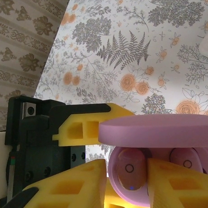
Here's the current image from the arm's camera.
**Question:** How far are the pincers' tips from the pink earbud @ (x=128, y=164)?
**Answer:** 1.0 cm

